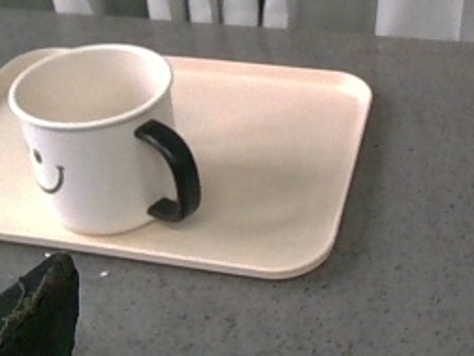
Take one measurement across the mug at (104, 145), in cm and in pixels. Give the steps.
Actual size ~ 12.1 cm
Opposite edges: (79, 48), (127, 229)
Size in the image = sqrt((127 - 79)**2 + (229 - 48)**2) = 187 px
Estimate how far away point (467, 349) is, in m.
0.389
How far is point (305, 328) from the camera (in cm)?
40.3
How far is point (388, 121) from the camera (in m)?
0.578
